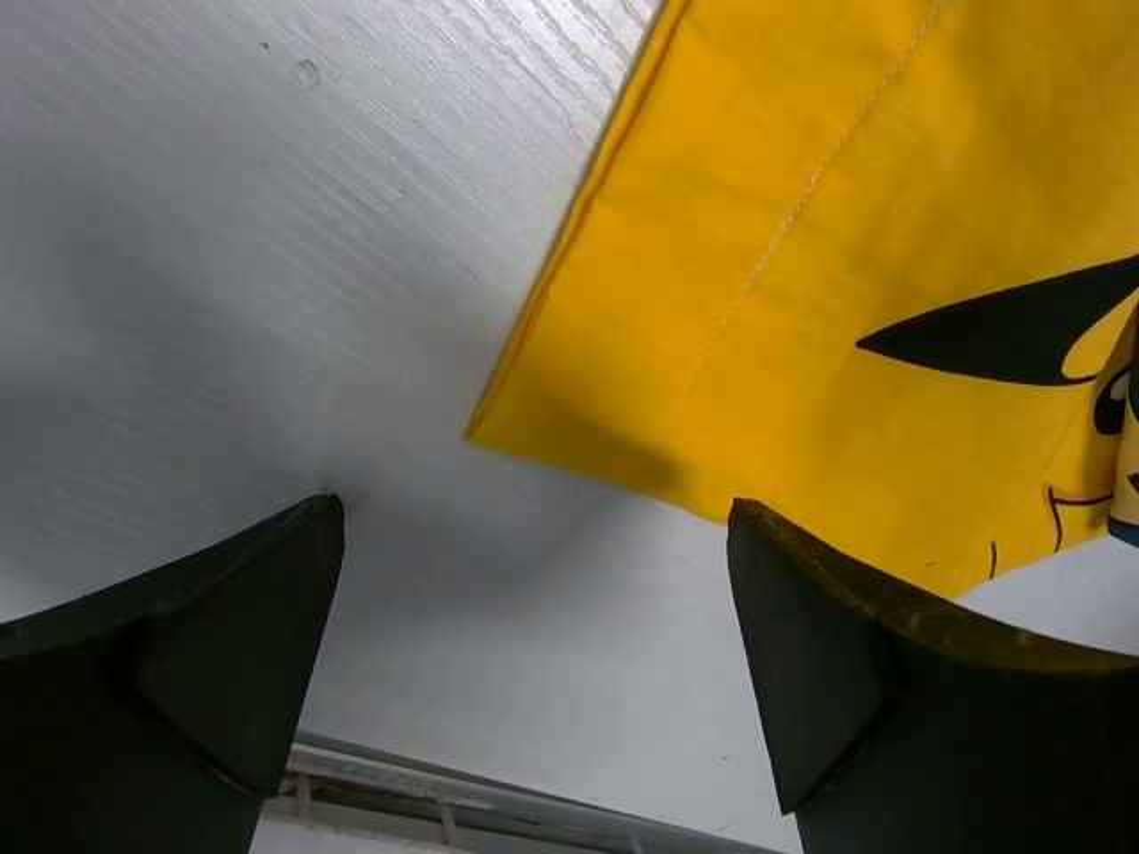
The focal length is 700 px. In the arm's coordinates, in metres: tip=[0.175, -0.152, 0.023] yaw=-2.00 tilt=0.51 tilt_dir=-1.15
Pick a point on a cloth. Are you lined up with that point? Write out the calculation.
Cloth: at (837, 298)
Going straight down, the gripper lands at: (513, 481)
Offset right in the image ≈ 0.076 m
Offset up in the image ≈ 0.037 m
Image right, in the arm's axes = (cos(yaw), sin(yaw)) = (cos(-2.00), sin(-2.00)) = (-0.416, -0.909)
Image up, in the arm's axes = (-sin(yaw), cos(yaw)) = (0.909, -0.416)
Move = offset right × image right + offset up × image up = 0.076 × (-0.416, -0.909) + 0.037 × (0.909, -0.416) = (0.002, -0.084) m
Target = tip + move = (0.175, -0.152) + (0.002, -0.084) = (0.177, -0.236) m
Length of the move = √(0.002² + (-0.084)²) = 0.084 m
Lined up (within 0.02 m)? 0.084 ≥ 0.02, so no
